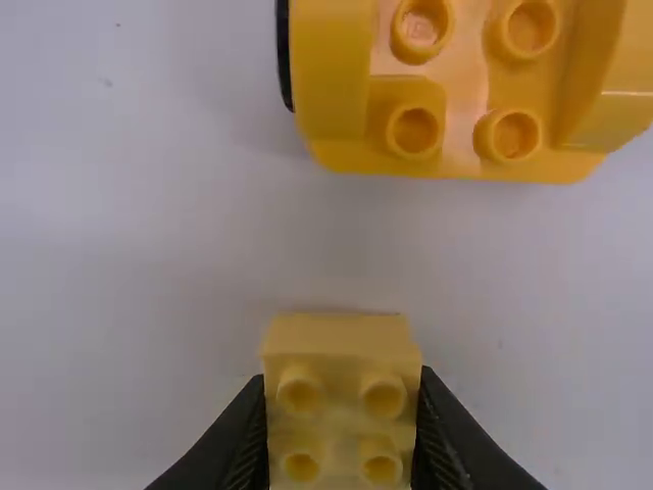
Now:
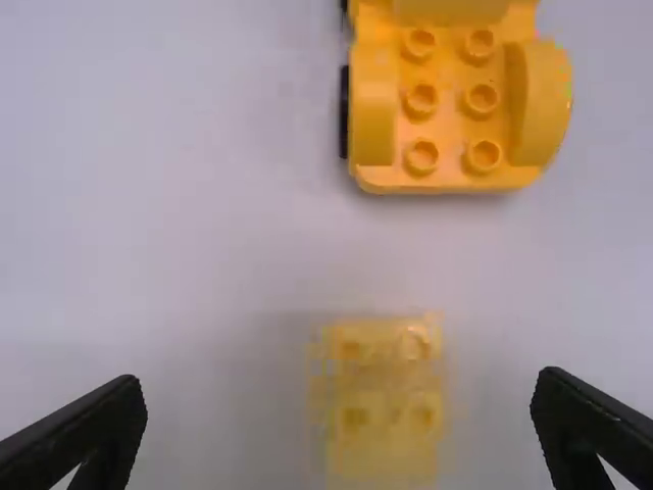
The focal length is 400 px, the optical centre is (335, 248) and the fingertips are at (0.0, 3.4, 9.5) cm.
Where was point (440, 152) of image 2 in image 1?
[441, 123]
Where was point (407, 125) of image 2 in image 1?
[394, 65]
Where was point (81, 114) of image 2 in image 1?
out of view
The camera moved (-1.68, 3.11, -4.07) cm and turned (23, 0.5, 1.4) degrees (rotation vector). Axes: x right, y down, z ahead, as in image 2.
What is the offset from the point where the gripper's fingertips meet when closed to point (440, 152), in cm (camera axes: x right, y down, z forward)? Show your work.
In image 1: (441, 123)
Lens distortion: small
With the camera's turn undone = (441, 123) rotated by (-23, -0.5, -1.4) degrees = (432, 285)
Parallax in y = 285 - 152 = 133 px
Pixels from centre = 285 - 248 = 37 px
Depth = (focal length * move down - pixels from centre * move ahead) / parallax = (400 * 3.11 - 37 * (-4.07)) / 133 = (1244 - (-150.59)) / 133 = 1394.59 / 133 = 10.5 cm
Right of the camera = (x - centre x) * depth / focal length = (440 - 335) * 10.5 / 400 = 2.8 cm
Down from the camera = (y - centre y) * depth / focal length = (152 - 248) * 10.5 / 400 = -2.5 cm
From the fingertips = (right, down, depth) - fingertips = (2.8, -2.5, 10.5) - (0.0, 3.4, 9.5) = (2.8, -5.9, 1.0) cm
Would the fingertips close on that exact spot? no
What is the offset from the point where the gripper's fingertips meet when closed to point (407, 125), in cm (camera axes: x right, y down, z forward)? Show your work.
In image 1: (394, 65)
Lens distortion: small
With the camera's turn undone = (394, 65) rotated by (-23, -0.5, -1.4) degrees = (383, 236)
Parallax in y = 236 - 125 = 111 px
Pixels from centre = 236 - 248 = -12 px
Depth = (focal length * move down - pixels from centre * move ahead) / parallax = (400 * 3.11 - (-12) * (-4.07)) / 111 = (1244 - 48.84) / 111 = 1195.16 / 111 = 10.8 cm
Right of the camera = (x - centre x) * depth / focal length = (407 - 335) * 10.8 / 400 = 1.9 cm
Down from the camera = (y - centre y) * depth / focal length = (125 - 248) * 10.8 / 400 = -3.3 cm
From the fingertips = (right, down, depth) - fingertips = (1.9, -3.3, 10.8) - (0.0, 3.4, 9.5) = (1.9, -6.7, 1.3) cm
Would the fingertips close on that exact spot? no
